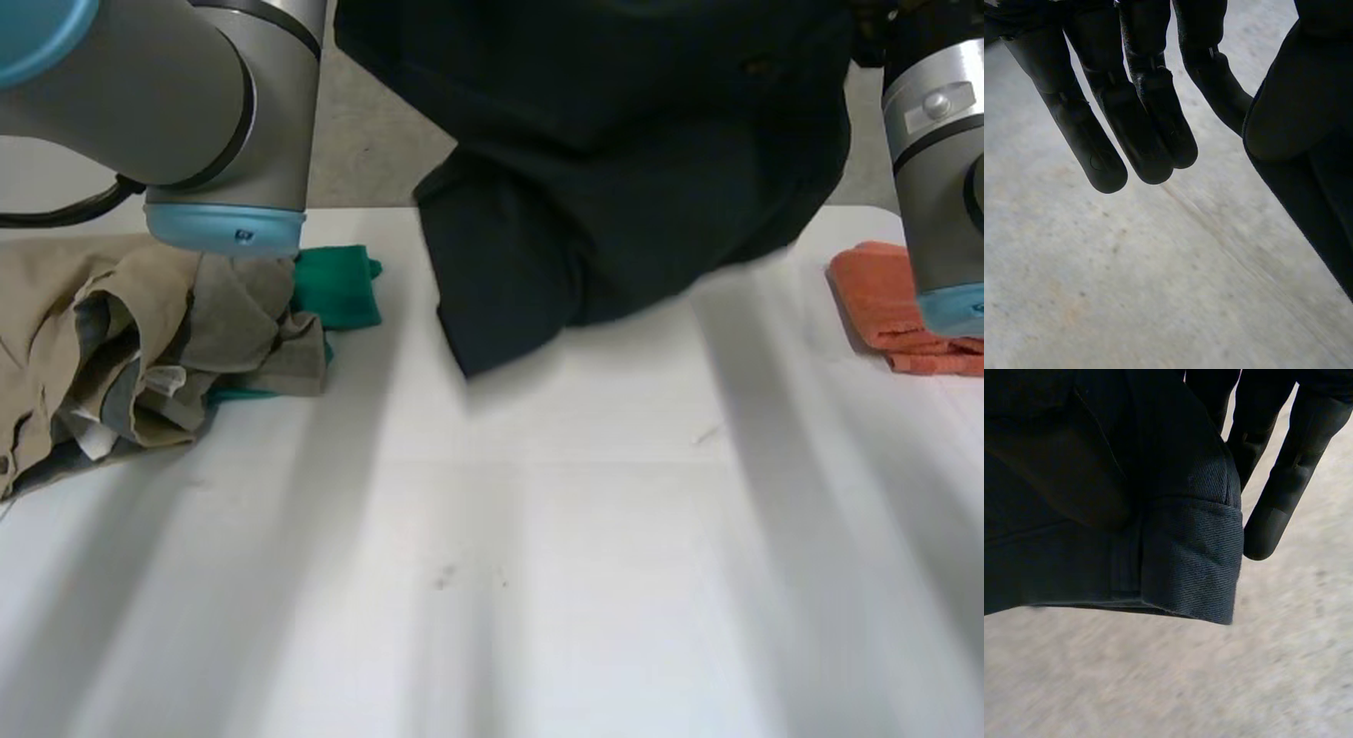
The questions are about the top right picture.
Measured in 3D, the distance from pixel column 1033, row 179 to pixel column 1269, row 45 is 73.7 centimeters.
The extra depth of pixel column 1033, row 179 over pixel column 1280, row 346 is 30.9 centimeters.
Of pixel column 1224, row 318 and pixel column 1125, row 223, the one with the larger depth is pixel column 1125, row 223.
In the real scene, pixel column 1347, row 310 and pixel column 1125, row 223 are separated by 44.4 centimeters, point to point.
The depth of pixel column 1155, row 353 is 50.6 centimeters.
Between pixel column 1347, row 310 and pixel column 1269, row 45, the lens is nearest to pixel column 1347, row 310.
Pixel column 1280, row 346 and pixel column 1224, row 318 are 9.8 centimeters apart.
